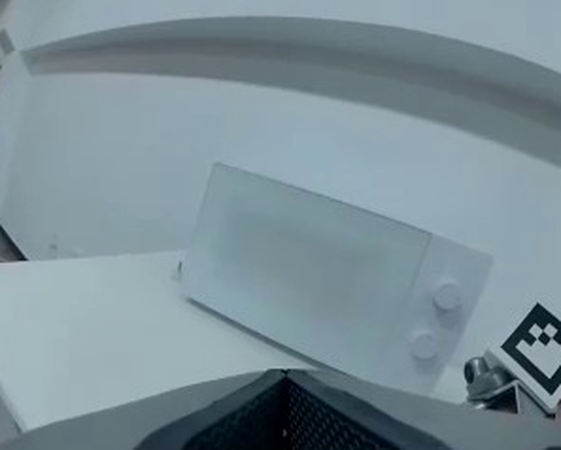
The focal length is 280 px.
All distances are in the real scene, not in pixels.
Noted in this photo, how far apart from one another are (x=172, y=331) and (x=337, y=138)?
2.213ft

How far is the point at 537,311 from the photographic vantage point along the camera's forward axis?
17.1cm

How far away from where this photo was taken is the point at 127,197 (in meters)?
1.166

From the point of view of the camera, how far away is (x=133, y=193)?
3.774 feet

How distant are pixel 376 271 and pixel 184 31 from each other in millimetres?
1102

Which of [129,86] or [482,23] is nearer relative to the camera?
[482,23]

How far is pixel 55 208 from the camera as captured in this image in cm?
144.0

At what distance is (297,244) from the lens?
1.392 feet

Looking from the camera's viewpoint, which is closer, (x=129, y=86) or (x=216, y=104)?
(x=216, y=104)

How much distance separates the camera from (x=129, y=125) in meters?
1.172

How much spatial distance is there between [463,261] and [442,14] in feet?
2.002

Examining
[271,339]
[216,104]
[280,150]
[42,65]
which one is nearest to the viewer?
[271,339]

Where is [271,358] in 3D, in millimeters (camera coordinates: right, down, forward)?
(-15, 206, 415)

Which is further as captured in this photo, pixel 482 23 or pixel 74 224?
pixel 74 224

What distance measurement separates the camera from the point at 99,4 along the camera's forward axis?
1103 millimetres

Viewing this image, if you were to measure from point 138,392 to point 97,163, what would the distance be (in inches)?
53.19

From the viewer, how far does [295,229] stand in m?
0.425

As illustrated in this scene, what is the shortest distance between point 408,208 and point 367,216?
16.34 inches

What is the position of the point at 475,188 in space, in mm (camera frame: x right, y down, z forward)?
(516, -100, 668)

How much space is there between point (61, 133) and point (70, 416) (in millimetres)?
1832

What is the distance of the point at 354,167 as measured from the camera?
796 millimetres

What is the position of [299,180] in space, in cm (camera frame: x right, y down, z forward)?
(5.7, -13.6, 86.0)

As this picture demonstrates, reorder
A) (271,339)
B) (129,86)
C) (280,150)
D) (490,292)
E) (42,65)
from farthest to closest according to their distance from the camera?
(42,65)
(129,86)
(280,150)
(490,292)
(271,339)
